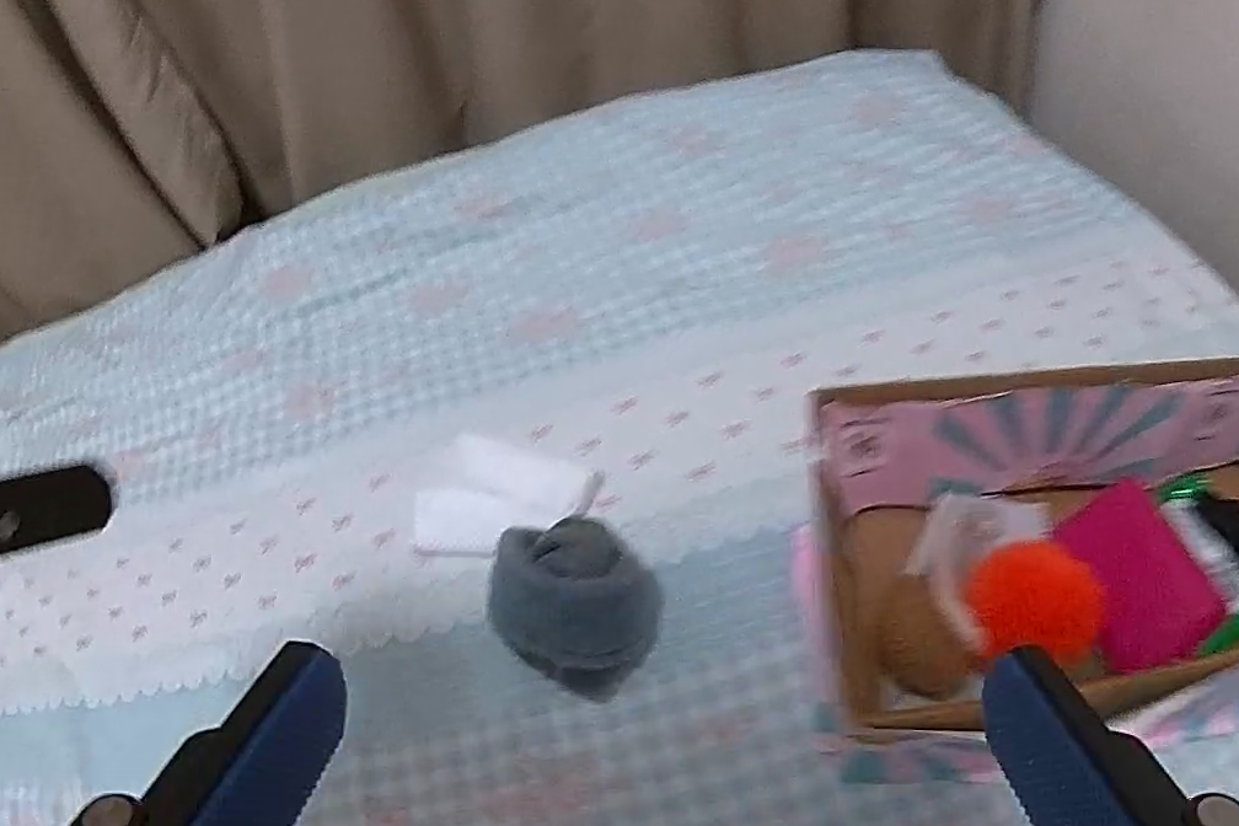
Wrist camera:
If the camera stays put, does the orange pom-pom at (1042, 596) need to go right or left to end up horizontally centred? left
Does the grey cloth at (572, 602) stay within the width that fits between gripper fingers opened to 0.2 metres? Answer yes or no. Yes
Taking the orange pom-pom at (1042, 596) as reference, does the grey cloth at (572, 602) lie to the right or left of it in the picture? left
